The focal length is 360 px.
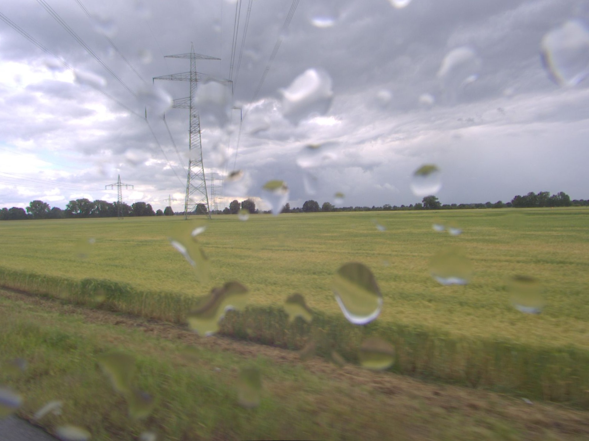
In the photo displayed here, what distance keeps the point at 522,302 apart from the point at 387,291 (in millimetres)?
2839

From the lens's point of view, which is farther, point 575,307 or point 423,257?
point 423,257

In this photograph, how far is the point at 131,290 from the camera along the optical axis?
8.78 meters

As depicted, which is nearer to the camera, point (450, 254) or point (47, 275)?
point (47, 275)

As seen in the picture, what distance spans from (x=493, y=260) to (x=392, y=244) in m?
9.51

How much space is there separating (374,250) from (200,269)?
429 inches

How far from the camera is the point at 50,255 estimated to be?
1761 centimetres

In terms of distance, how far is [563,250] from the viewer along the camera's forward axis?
19705 mm

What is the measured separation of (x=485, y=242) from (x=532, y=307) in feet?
64.2

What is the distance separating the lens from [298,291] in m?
9.04

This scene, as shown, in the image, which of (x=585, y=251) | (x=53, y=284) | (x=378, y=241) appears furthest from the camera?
(x=378, y=241)

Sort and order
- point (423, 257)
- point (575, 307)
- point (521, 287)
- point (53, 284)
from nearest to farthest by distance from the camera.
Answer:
1. point (575, 307)
2. point (521, 287)
3. point (53, 284)
4. point (423, 257)

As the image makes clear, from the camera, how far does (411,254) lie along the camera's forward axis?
60.1 ft

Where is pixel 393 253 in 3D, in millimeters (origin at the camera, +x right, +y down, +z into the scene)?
(4984, 1615, 18441)

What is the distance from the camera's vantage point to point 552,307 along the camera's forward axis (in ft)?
24.9

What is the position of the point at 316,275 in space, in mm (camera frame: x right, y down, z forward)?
(715, 1733, 11856)

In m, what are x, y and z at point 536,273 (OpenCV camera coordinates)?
(8.00, 1.71, 12.30)

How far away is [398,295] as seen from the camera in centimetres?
846

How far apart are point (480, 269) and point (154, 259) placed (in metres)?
13.5

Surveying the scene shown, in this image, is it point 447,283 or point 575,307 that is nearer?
point 575,307

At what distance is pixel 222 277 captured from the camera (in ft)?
36.9

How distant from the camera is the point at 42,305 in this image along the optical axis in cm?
900

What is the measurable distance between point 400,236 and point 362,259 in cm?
1762
